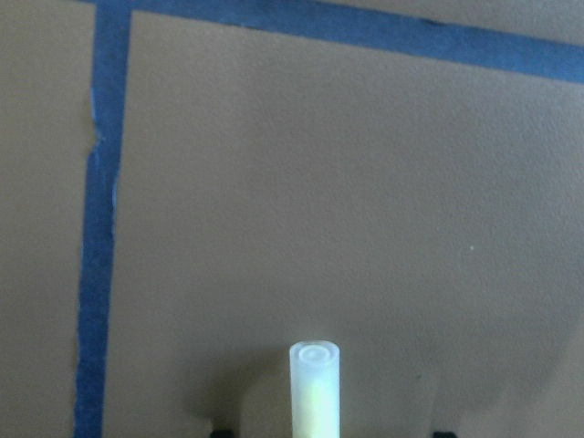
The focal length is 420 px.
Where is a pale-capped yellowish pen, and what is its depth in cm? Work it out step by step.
Position in the image: (316, 393)
Endpoints: (291, 389), (340, 389)
Span in the image = 340 - 291 = 49 px
Actual span ≈ 1.6 cm
Depth = focal length * actual span / span in the image = 420 * 1.6 / 49 = 13.7 cm
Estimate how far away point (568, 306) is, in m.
0.140
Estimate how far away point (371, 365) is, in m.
0.143
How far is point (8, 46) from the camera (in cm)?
12.0
